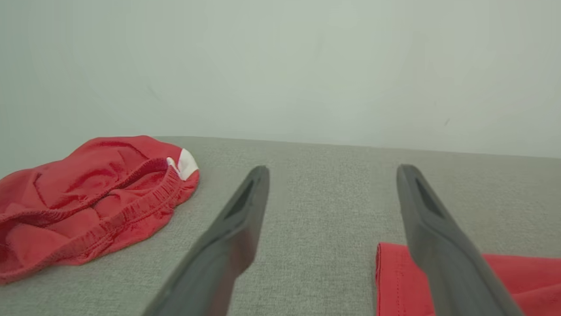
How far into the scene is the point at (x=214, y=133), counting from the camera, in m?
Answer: about 0.680 metres
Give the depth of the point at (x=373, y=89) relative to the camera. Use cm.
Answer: about 60.3 centimetres
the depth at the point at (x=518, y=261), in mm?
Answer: about 222 millimetres
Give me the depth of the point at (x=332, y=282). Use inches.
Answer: about 9.3 inches
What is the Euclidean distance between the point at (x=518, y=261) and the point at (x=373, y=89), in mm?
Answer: about 439 millimetres
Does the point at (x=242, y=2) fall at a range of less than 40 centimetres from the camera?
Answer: no
